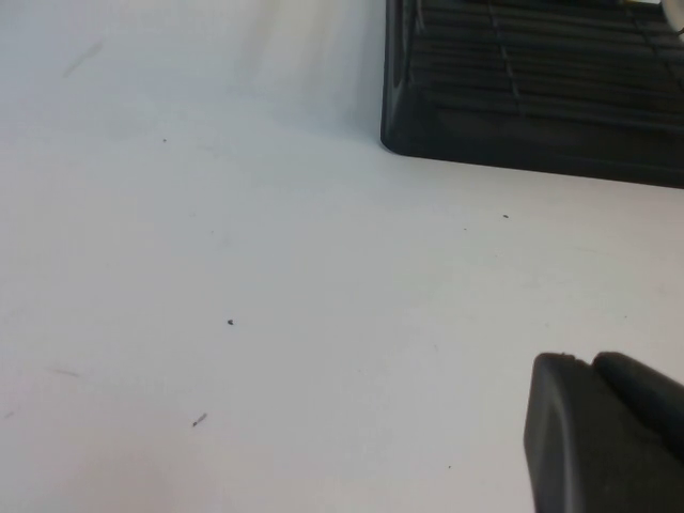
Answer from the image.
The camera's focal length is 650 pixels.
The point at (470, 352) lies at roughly 290 millimetres from the camera.
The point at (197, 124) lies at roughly 406 millimetres from the camera.
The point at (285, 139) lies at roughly 399 millimetres from the camera.
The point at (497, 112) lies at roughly 382 millimetres from the camera.
